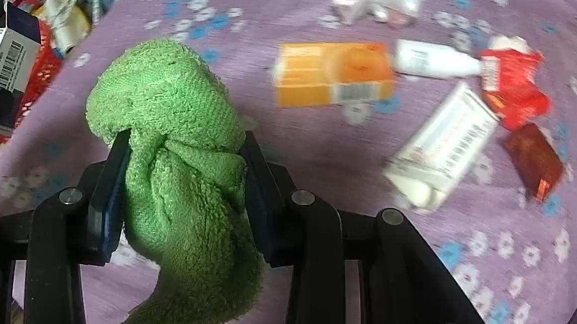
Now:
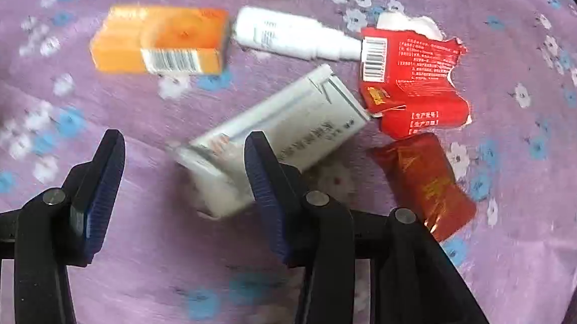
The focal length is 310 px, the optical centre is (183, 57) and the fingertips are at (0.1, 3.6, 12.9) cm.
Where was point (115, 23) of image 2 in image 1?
[294, 62]
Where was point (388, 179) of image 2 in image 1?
[512, 160]
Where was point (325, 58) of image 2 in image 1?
[458, 76]
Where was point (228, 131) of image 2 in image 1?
[418, 144]
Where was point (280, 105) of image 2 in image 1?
[445, 118]
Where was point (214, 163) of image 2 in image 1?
[417, 170]
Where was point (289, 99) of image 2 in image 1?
[449, 112]
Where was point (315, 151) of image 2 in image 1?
[473, 147]
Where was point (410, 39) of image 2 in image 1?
[510, 55]
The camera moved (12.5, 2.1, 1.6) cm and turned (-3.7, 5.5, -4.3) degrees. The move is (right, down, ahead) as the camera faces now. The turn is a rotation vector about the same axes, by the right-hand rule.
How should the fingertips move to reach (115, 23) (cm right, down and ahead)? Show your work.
In image 1: (294, 62)
Lens distortion: small
Corrected for the turn = (294, 62) rotated by (3.7, -5.5, 4.3) degrees = (262, 49)
Shift in x = 262 − 115 = 147 px
Pixels from centre = 262 − 183 = 79 px
Depth = (focal length × move right − pixels from centre × move ahead) ÷ shift = (310 × 12.5 − 79 × 1.6) ÷ 147 = (3875 − 126.4) ÷ 147 = 3748.6 ÷ 147 = 25.5 cm
Right of the camera = (x − centre x) × depth ÷ focal length = (115 − 183) × 25.5 ÷ 310 = -5.6 cm
Down from the camera = (y − centre y) × depth ÷ focal length = (23 − 57) × 25.5 ÷ 310 = -2.8 cm
From the fingertips = (right, down, depth) − fingertips = (-5.6, -2.8, 25.5) − (0.1, 3.6, 12.9) = (-5.7, -6.4, 12.6) cm
If I closed now, would that point be between the fingertips? no
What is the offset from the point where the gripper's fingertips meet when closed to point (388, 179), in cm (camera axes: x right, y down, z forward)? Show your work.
In image 1: (512, 160)
Lens distortion: too large to triangulate
Depth by eye ≈ 14.5 cm
Right of the camera ≈ 12.3 cm
Down from the camera ≈ 7.3 cm
From the fingertips = (right, down, depth) − fingertips = (12.3, 7.3, 14.5) − (0.1, 3.6, 12.9) = (12.2, 3.7, 1.6) cm
If I closed now, would that point be between the fingertips? no
